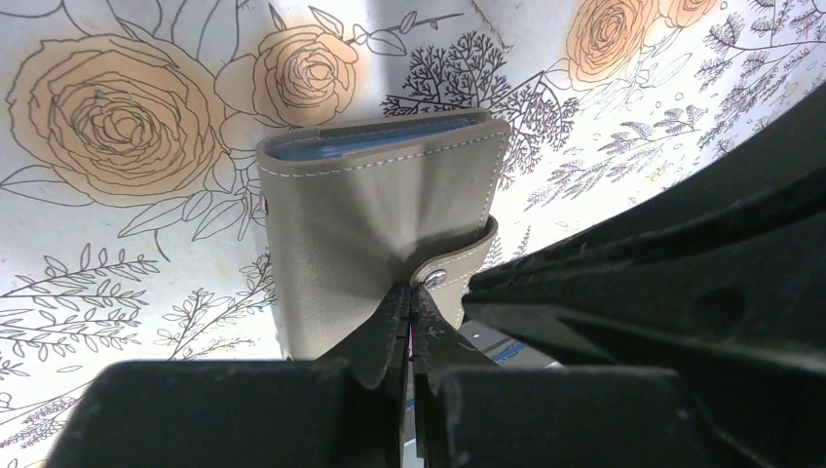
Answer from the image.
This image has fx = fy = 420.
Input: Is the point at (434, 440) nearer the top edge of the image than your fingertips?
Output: Nope.
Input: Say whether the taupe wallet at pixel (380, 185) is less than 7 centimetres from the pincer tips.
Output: Yep.
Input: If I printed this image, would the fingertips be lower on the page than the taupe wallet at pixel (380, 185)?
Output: Yep.
